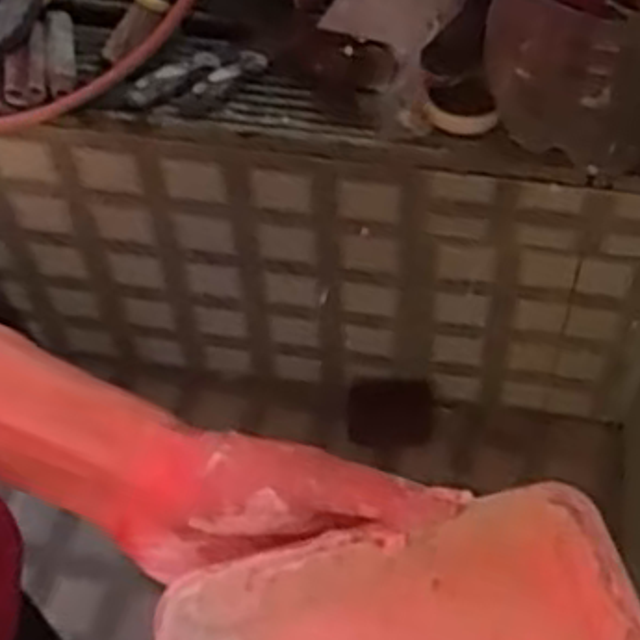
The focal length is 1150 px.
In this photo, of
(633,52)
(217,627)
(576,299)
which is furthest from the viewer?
(576,299)

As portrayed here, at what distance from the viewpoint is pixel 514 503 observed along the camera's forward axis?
446 millimetres

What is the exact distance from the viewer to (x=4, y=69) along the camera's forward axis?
122.8 centimetres

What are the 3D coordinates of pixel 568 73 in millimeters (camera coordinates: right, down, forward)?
(233, -232, 1057)

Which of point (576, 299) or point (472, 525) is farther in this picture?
point (576, 299)

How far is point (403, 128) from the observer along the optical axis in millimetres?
1200

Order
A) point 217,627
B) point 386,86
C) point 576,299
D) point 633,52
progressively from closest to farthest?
point 217,627 < point 633,52 < point 386,86 < point 576,299

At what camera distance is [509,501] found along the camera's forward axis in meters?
0.446

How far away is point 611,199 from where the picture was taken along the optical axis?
120.0cm

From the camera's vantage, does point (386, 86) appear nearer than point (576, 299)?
Yes

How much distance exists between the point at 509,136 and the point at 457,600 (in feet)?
2.568

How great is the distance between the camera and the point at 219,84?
1.226m

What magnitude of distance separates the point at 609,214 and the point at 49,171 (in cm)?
62.8

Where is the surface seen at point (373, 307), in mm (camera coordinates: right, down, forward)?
(70, -17, 1478)

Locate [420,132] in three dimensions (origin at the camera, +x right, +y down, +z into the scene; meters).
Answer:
(0.106, -0.198, 1.199)

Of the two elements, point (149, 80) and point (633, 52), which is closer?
point (633, 52)

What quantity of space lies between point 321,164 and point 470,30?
21.2cm

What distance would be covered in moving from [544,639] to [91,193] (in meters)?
1.004

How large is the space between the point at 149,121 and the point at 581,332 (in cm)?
59.0

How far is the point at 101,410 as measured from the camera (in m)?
0.449

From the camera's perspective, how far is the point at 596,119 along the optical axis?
3.505 ft

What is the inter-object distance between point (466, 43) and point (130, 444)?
81.9 centimetres

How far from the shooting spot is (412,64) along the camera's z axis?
1.178 metres
